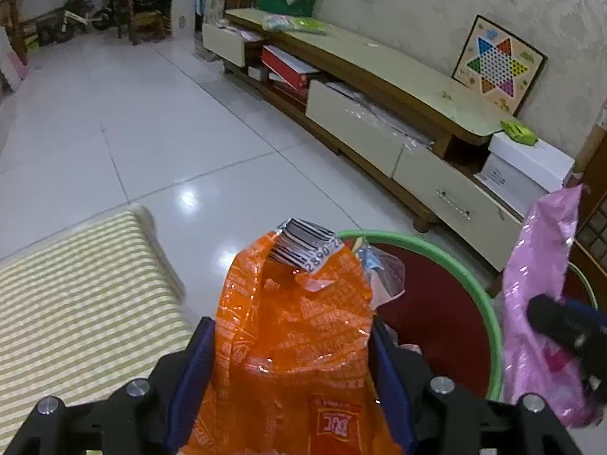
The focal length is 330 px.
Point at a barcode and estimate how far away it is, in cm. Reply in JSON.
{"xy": [302, 244], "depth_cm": 11.1}
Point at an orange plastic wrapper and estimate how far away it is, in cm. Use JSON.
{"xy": [290, 428], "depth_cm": 9.7}
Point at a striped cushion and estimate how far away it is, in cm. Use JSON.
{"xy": [82, 316], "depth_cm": 24.6}
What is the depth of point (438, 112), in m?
0.786
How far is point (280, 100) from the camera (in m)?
1.387
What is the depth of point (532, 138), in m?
0.738
